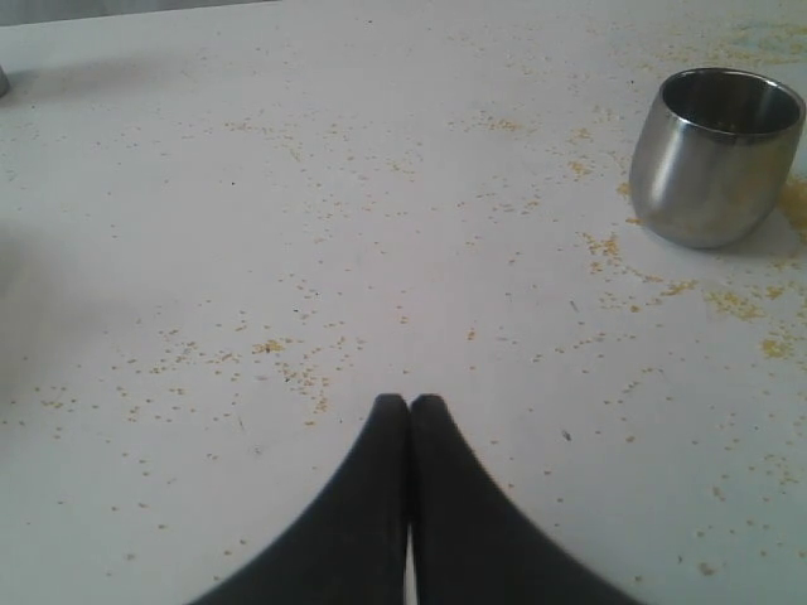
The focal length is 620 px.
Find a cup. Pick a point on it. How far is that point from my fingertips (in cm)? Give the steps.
Where the fingertips would meet: at (410, 440), depth ≈ 12.0 cm
Cup: at (685, 198), depth ≈ 31.7 cm
Ahead = object depth - fingertip depth = 31.7 - 12.0 = 19.7 cm
Right of the fingertips ≈ 14.2 cm
Down from the fingertips ≈ -7.1 cm
Total distance = √(ahead² + right² + down²) = √(19.7² + 14.2² + (-7.1)²) = 25.3 cm
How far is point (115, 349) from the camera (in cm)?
31.1
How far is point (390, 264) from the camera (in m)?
0.347
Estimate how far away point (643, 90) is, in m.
0.472
